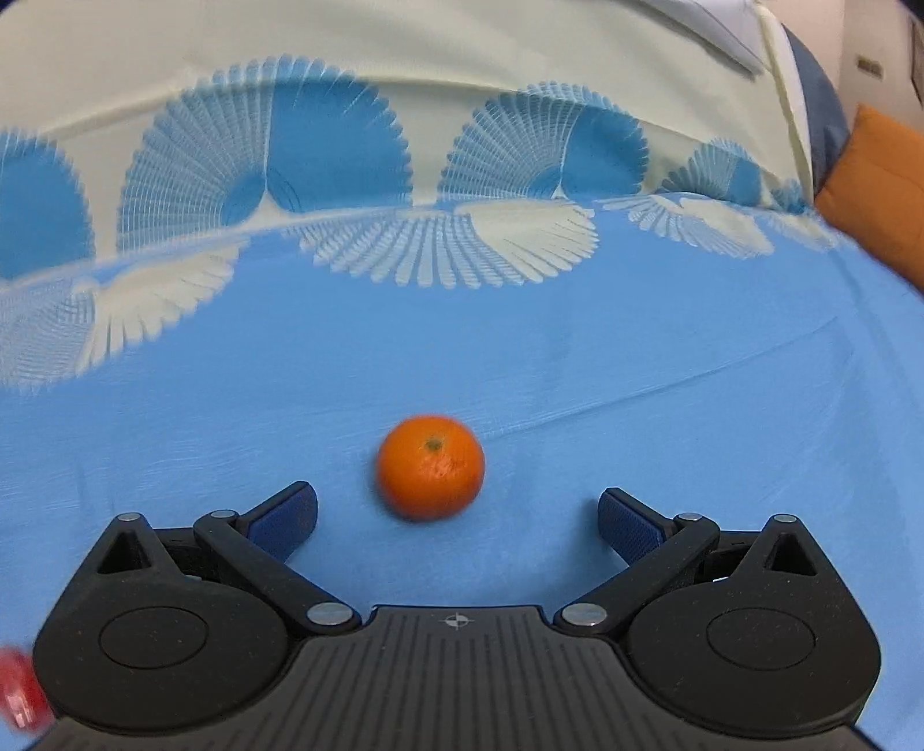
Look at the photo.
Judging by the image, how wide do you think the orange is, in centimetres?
A gripper closing on the orange needs an opening of about 3.5 cm.
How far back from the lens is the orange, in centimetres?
The estimated depth of the orange from the camera is 13.4 cm.
